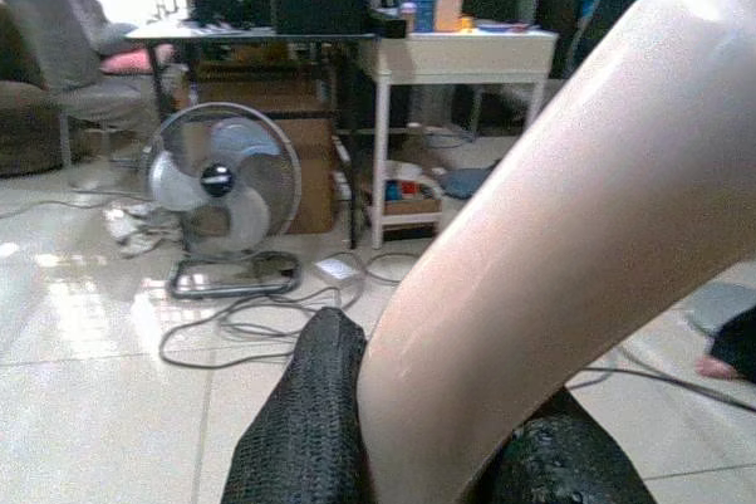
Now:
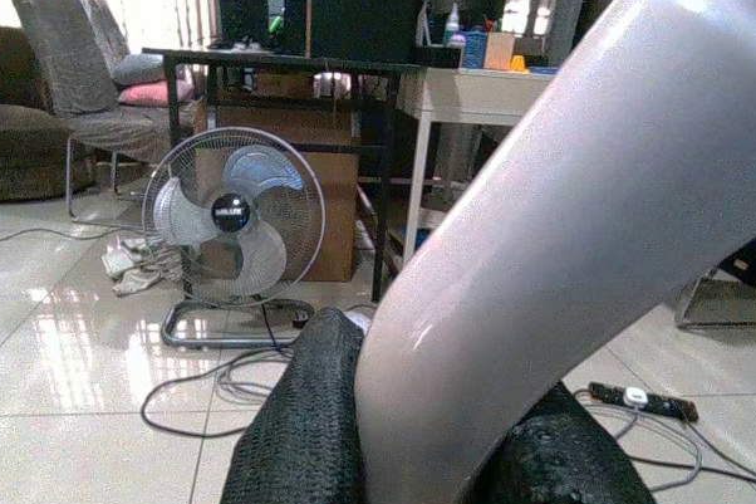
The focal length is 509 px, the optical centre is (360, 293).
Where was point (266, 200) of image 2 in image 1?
[248, 166]
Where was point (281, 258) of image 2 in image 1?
[265, 216]
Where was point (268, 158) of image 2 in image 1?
[246, 129]
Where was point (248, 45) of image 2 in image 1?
[219, 26]
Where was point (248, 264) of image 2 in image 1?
[236, 224]
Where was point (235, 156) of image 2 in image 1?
[217, 129]
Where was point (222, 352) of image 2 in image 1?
[221, 300]
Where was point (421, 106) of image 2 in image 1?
[379, 71]
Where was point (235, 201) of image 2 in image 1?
[221, 170]
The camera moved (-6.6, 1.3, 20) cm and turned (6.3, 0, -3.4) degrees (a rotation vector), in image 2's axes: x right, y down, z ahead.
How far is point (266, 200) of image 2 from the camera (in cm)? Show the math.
Match in image 1: (248, 166)
Lens distortion: small
Corrected for the turn = (248, 166) rotated by (-6.3, 0, 3.4) degrees = (256, 218)
Shift in y = 218 - 200 = 18 px
Pixels from centre = 218 - 293 = -75 px
Depth = (focal length * move down - pixels from centre * move ahead) / shift = (509 * 1.3 - (-75) * 20) / 18 = (661.7 - (-1500)) / 18 = 2161.7 / 18 = 120.1 cm
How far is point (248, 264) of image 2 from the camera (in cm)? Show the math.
Match in image 1: (236, 224)
Lens distortion: small
Corrected for the turn = (236, 224) rotated by (-6.3, 0, 3.4) degrees = (240, 273)
Shift in y = 273 - 264 = 9 px, too small to triangulate
Depth ≈ 118.6 cm
